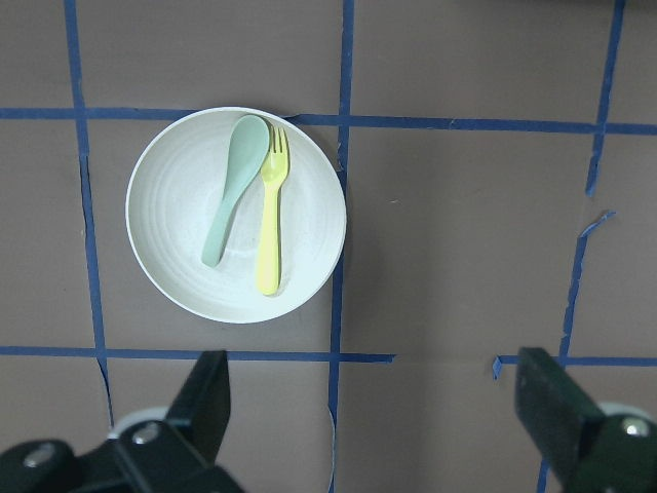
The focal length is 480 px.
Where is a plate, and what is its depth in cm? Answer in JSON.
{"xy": [179, 175], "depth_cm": 44.7}
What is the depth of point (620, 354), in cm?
50.5
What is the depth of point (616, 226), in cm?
47.1
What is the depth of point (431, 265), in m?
0.48
